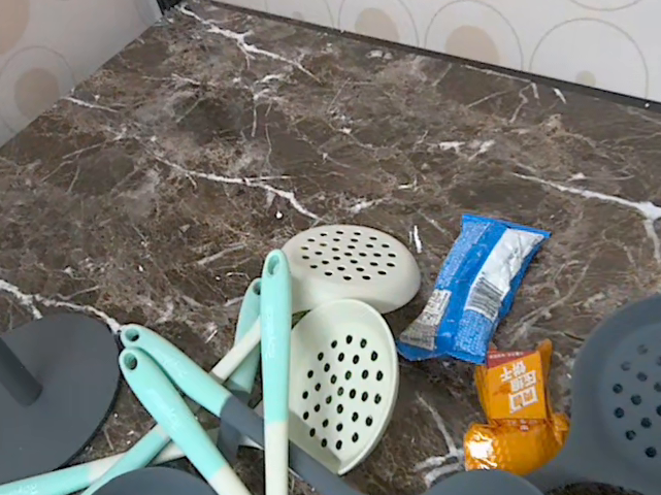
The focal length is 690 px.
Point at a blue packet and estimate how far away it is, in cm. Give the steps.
Pixel: (470, 300)
Edge pixels: (438, 275), (506, 310)
Span in pixels = sqrt((506 - 438)**2 + (310 - 275)**2) = 76 px
Actual span ~ 4.7 cm
Depth = focal length * actual span / span in pixels = 690 * 4.7 / 76 = 42.7 cm
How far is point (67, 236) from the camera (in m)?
0.62
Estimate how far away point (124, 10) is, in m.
0.89
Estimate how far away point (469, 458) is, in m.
0.39
